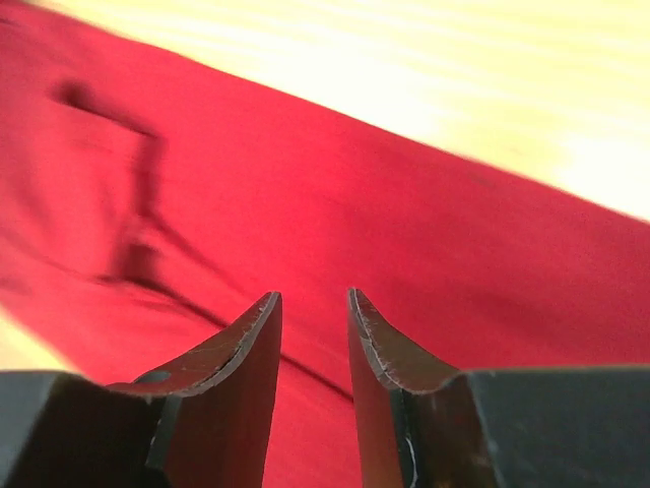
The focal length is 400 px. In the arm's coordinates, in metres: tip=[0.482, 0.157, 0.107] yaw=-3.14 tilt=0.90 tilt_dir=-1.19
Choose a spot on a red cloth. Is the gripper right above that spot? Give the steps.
Red cloth: at (256, 190)
Spot straight below the gripper: (372, 276)
Error right in the image ≈ -0.070 m
Error up in the image ≈ 0.047 m
Image right, in the arm's axes = (cos(yaw), sin(yaw)) = (cos(-3.14), sin(-3.14)) = (-1.000, -0.002)
Image up, in the arm's axes = (-sin(yaw), cos(yaw)) = (0.002, -1.000)
Move = error right × image right + error up × image up = -0.070 × (-1.000, -0.002) + 0.047 × (0.002, -1.000) = (0.070, -0.047) m
New position = tip + move = (0.482, 0.157) + (0.070, -0.047) = (0.552, 0.110) m
Distance to move = √(0.070² + (-0.047)²) = 0.084 m
Lined up (within 0.02 m)? 0.084 ≥ 0.02, so no
